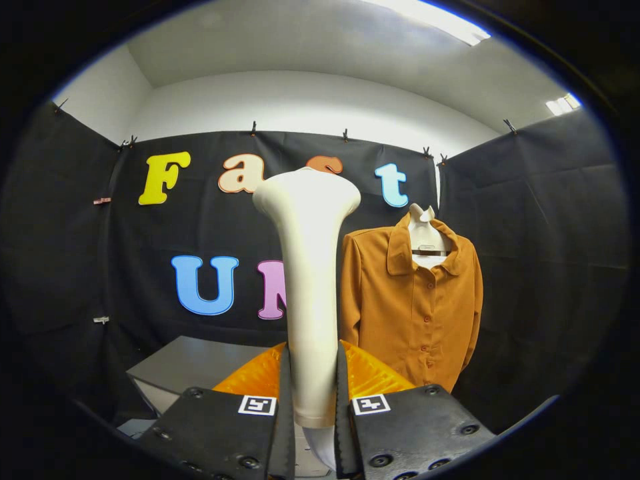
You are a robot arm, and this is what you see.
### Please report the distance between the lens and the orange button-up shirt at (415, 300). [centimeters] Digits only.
48.1

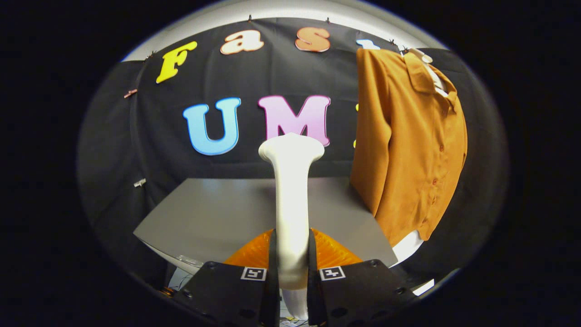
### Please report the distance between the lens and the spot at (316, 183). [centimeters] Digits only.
39.6

